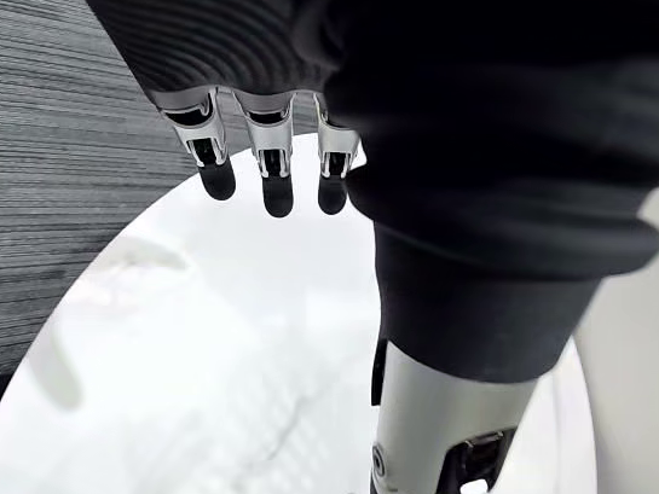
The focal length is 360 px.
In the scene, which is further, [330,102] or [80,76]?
[80,76]

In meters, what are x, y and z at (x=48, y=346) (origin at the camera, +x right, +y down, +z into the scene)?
(-0.165, 0.059, 0.223)

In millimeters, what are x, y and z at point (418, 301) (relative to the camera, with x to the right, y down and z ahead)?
(16, 10, 65)

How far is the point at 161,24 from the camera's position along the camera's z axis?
73mm

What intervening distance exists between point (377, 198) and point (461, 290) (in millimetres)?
21

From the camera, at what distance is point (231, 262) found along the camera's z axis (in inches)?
11.48

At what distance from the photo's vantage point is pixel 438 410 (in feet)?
0.221

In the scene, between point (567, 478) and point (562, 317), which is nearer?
point (562, 317)

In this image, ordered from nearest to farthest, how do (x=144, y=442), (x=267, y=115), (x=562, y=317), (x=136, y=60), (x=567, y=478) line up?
(x=562, y=317) < (x=136, y=60) < (x=267, y=115) < (x=144, y=442) < (x=567, y=478)

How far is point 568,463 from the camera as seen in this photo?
0.526 metres

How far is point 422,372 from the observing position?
0.067 metres

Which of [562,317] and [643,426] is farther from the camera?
[643,426]

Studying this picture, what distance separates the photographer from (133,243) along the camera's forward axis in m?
0.258

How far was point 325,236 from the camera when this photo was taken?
344mm

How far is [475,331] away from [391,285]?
0.69 inches

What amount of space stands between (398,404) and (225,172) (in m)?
0.140

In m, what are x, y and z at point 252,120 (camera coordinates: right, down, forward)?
(-0.030, -0.050, 0.148)

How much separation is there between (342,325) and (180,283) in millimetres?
145

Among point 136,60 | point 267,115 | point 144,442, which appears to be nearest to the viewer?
point 136,60

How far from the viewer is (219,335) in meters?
0.276

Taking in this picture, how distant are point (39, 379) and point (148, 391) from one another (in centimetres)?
5.8

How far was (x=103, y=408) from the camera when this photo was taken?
231mm
